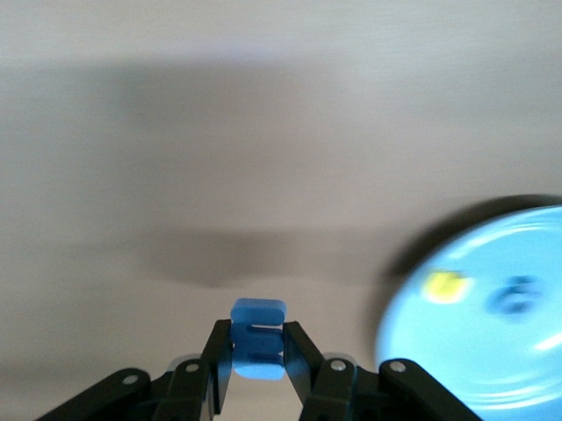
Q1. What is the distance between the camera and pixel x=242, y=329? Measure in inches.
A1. That's 5.8 in.

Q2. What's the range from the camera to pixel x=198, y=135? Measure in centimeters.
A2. Approximately 19.7 cm.

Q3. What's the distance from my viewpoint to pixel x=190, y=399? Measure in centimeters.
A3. 9.2 cm.

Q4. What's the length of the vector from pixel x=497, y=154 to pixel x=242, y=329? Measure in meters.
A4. 0.178 m

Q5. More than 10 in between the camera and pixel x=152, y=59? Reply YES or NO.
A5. NO.

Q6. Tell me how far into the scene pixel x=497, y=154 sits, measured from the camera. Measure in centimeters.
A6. Approximately 20.2 cm.

